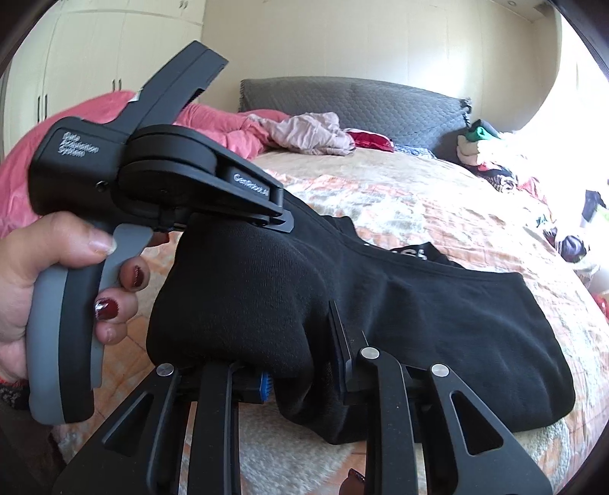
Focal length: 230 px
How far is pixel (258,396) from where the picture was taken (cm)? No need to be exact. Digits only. 7
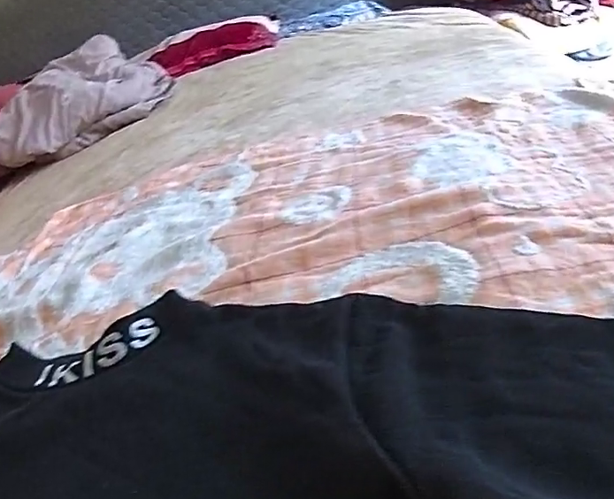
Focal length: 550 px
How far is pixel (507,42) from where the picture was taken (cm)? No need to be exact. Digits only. 95
